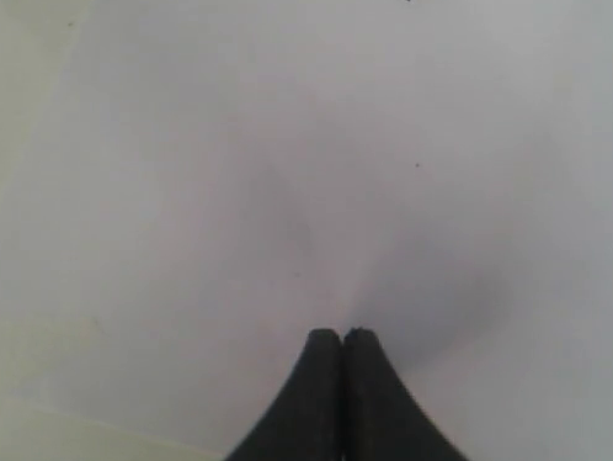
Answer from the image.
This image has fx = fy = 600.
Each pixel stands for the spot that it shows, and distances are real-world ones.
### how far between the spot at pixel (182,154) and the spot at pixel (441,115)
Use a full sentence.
Going straight from the spot at pixel (182,154) to the spot at pixel (441,115) covers 2.6 inches.

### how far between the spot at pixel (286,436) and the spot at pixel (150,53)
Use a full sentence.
Going straight from the spot at pixel (286,436) to the spot at pixel (150,53) covers 3.5 inches.

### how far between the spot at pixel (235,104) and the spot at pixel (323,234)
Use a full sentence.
Going straight from the spot at pixel (235,104) to the spot at pixel (323,234) covers 1.4 inches.

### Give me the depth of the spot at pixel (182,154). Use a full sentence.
In camera coordinates, the spot at pixel (182,154) has a depth of 5.2 inches.

